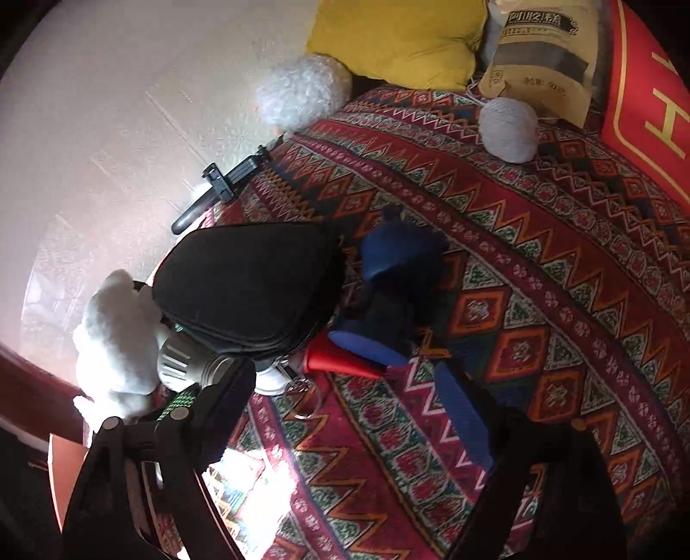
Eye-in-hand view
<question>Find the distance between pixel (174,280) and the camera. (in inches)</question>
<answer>8.4 in.</answer>
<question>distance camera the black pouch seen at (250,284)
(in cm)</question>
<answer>17.0 cm.</answer>
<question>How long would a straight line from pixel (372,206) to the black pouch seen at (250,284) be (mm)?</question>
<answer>129 mm.</answer>
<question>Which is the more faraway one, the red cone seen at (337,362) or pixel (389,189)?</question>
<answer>Pixel (389,189).</answer>
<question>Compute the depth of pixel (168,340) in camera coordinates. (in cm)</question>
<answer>18.7 cm.</answer>
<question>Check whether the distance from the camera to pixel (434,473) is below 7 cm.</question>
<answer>No.</answer>
